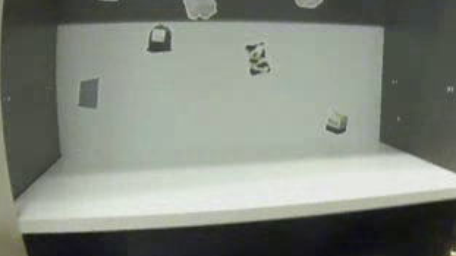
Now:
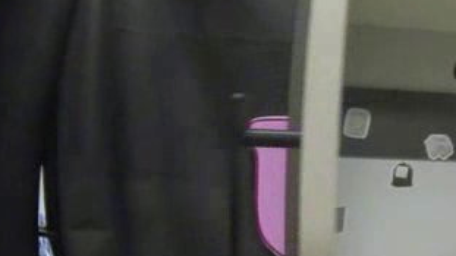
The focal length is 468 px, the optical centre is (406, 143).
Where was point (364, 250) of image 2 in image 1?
[115, 125]
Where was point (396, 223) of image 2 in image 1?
[152, 93]
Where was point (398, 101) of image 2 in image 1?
out of view
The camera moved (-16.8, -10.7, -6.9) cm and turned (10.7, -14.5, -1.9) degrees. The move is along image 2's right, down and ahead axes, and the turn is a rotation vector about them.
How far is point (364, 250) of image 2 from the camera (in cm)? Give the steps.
Same point in image 1: (115, 125)
Lens distortion: too large to triangulate
Estimated depth ≈ 68.0 cm
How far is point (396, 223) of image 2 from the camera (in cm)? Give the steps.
Same point in image 1: (152, 93)
Lens distortion: too large to triangulate
Estimated depth ≈ 69.2 cm
